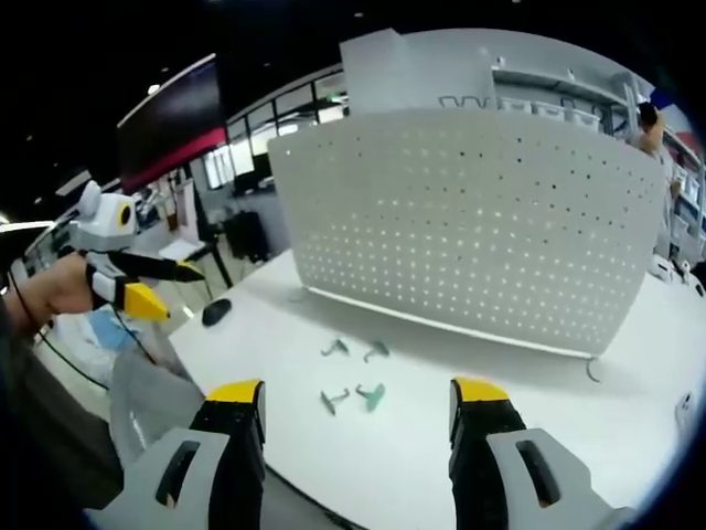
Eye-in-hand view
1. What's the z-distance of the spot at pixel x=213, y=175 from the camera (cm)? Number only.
443.5
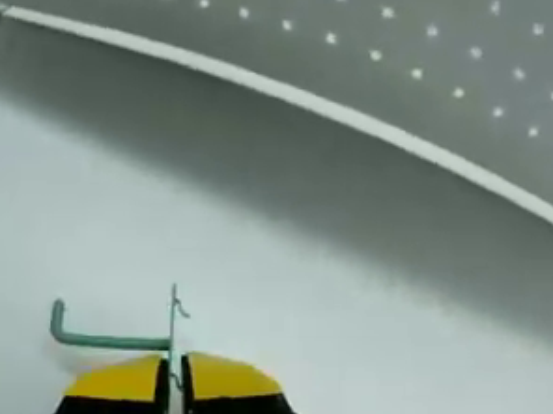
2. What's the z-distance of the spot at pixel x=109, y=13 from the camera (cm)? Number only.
23.7
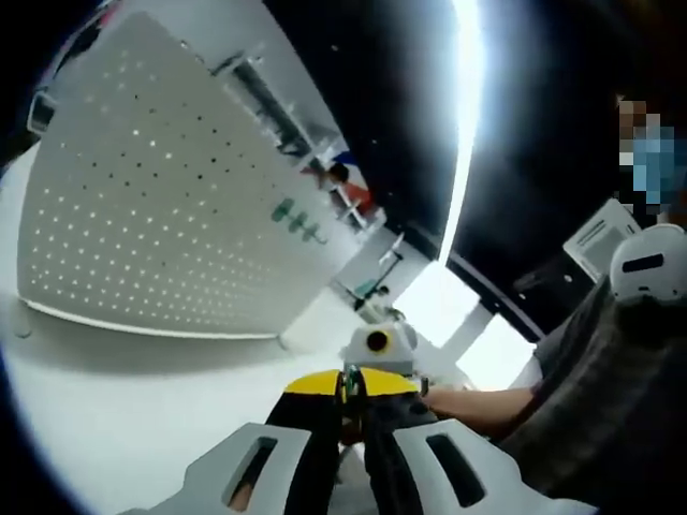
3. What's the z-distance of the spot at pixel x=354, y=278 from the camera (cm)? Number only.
543.8
